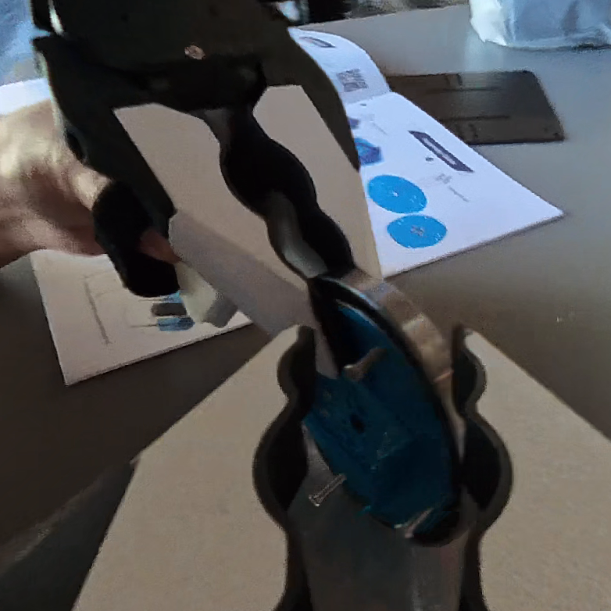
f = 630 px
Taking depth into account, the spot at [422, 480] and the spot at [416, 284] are 173 mm apart.
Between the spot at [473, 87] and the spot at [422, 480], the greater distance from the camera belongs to the spot at [473, 87].
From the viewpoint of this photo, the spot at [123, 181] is 199 mm away.
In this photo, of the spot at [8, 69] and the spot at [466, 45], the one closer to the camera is the spot at [466, 45].
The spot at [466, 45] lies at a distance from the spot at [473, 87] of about 98 mm.
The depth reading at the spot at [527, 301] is 312 mm.
